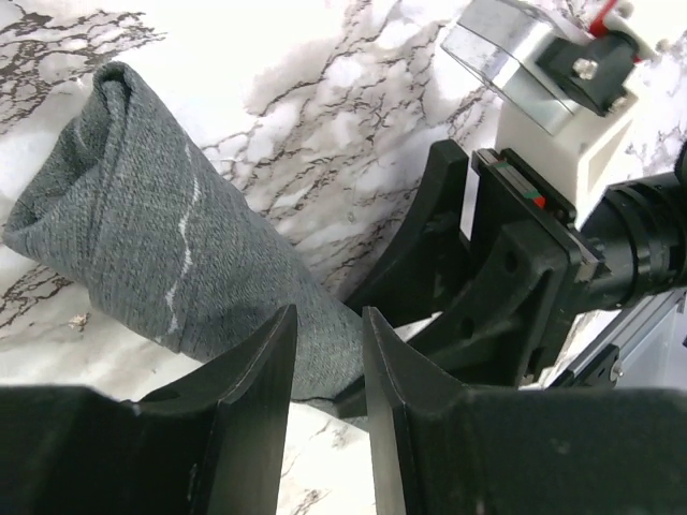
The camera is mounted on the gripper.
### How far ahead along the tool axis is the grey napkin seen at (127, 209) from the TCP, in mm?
Along the tool axis, the grey napkin seen at (127, 209) sits beyond the tool tip by 8 mm.

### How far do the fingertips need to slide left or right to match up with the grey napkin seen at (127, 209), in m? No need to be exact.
Seen from the wrist camera, the grey napkin seen at (127, 209) is offset from the fingertips by 0.06 m left.

